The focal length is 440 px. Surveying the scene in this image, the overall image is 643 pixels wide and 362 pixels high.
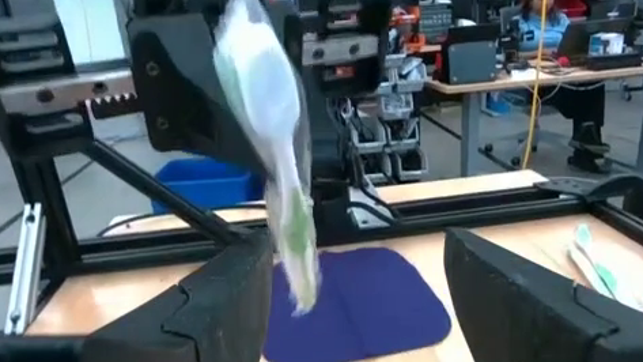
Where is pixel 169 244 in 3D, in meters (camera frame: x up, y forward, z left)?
(-0.088, 0.607, 0.212)

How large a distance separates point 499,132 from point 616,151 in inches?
36.24

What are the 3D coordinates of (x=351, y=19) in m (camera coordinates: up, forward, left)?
(0.080, 0.215, -0.015)

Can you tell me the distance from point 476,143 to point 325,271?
2.238m

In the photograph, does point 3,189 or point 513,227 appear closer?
point 513,227

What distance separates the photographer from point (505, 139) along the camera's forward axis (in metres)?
3.490

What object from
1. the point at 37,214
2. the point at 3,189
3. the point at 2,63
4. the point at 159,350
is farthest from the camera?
the point at 3,189

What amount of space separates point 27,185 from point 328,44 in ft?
1.568

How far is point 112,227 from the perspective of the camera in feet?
2.262

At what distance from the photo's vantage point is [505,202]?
65.4 cm

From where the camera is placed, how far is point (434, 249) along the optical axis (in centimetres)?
56.7

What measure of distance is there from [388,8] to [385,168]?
210.0 cm

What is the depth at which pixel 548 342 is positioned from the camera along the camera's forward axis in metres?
0.066

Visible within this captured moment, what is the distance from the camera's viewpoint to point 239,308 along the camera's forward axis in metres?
0.074

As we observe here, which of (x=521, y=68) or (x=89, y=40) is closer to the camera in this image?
(x=521, y=68)

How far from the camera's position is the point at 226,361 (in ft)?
0.227

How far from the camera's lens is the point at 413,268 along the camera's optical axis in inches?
20.87

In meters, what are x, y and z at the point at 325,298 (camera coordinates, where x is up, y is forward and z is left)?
(-0.130, 0.489, -0.004)

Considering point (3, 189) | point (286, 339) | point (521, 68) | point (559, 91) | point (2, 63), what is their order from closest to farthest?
point (2, 63) < point (286, 339) < point (521, 68) < point (559, 91) < point (3, 189)

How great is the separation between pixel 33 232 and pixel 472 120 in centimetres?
233.9

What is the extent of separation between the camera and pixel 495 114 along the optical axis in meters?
4.124

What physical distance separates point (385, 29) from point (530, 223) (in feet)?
1.586

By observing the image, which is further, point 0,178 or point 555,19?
point 0,178
